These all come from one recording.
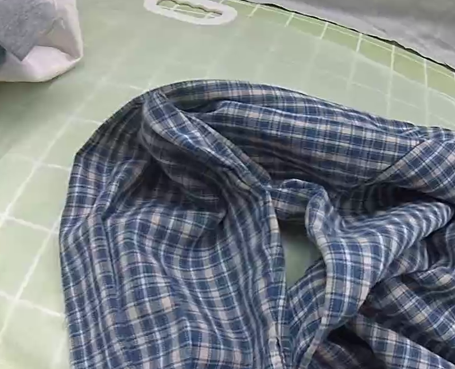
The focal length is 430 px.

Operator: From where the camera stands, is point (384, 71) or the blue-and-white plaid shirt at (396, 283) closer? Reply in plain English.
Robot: Of the two, point (384, 71) and the blue-and-white plaid shirt at (396, 283), the one nearest the camera is the blue-and-white plaid shirt at (396, 283).
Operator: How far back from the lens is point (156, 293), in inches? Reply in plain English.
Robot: From the lens, point (156, 293) is about 8.0 in away.
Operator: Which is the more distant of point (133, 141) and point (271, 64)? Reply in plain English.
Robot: Out of point (133, 141) and point (271, 64), the one further from the camera is point (271, 64).
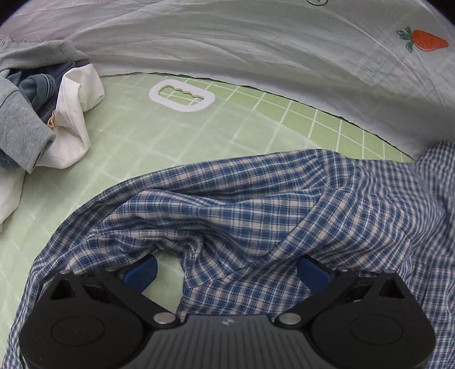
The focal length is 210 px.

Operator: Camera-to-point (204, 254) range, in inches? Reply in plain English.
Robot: The distance between the camera and point (204, 254) comes out to 6.0 in.
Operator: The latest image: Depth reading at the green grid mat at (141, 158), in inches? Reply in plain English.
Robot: From where the picture was taken, the green grid mat at (141, 158) is about 8.2 in away.
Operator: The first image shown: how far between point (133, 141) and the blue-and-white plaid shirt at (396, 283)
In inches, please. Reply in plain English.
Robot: Point (133, 141) and the blue-and-white plaid shirt at (396, 283) sit about 6.6 in from each other.
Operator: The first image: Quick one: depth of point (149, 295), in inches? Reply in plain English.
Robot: The z-distance from the camera to point (149, 295) is 8.0 in.
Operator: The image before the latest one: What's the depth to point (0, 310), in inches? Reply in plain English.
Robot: Point (0, 310) is at a depth of 8.2 in.
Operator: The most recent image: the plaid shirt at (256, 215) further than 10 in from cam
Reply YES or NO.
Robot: NO
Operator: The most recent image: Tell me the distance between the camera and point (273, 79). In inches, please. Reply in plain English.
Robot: Point (273, 79) lies at roughly 9.7 in from the camera.
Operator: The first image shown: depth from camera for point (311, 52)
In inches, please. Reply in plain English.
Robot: The distance from the camera to point (311, 52) is 15.6 in.
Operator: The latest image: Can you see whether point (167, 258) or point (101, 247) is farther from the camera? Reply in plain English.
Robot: Of the two, point (167, 258) and point (101, 247), the farther is point (167, 258).
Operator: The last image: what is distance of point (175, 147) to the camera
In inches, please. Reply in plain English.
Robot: The scene depth at point (175, 147) is 8.4 in.
